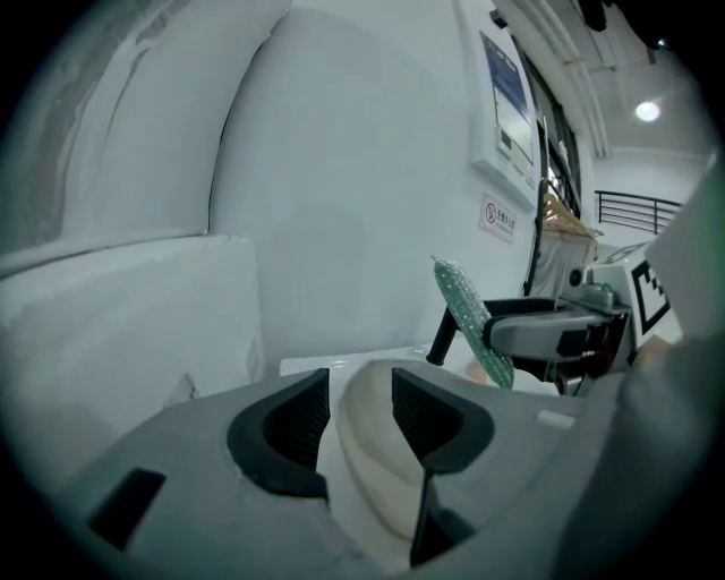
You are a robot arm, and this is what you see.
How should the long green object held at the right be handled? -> Grip it gently but securely around its middle, so it is neither crushed nor dropped.
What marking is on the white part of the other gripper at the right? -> It has a black-and-white square marker with a blocky pattern, like a printed tag.
Give an estimate of the distance between the spot seen at x=463, y=318 and the spot at pixel x=321, y=151. -> My estimate is 341mm.
Can you tell me whether the spot at pixel x=354, y=330 or the spot seen at x=463, y=318 is closer to the camera? -> The spot seen at x=463, y=318 is nearer.
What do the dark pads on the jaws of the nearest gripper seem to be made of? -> They look like black rubber or a similar flexible plastic.
